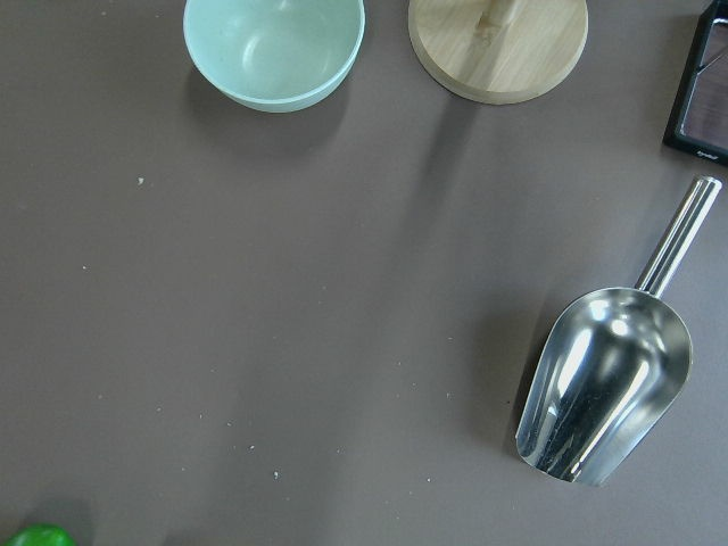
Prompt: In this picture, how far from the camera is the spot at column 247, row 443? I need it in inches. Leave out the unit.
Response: 15.6

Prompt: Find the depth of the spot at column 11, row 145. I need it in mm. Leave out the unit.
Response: 436

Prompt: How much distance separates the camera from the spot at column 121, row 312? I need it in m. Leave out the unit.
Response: 0.413

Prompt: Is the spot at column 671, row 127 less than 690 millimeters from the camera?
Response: Yes.

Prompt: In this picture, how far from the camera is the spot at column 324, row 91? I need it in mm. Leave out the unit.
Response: 389

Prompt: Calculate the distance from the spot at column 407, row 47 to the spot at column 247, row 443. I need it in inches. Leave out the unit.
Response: 13.7

